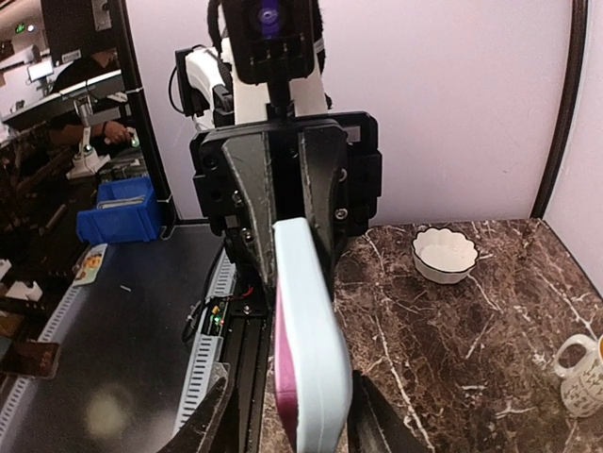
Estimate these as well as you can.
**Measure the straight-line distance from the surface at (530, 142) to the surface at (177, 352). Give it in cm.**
91.5

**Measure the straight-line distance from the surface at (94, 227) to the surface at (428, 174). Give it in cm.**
83.7

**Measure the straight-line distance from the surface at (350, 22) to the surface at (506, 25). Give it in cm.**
34.9

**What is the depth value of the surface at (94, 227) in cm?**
72.0

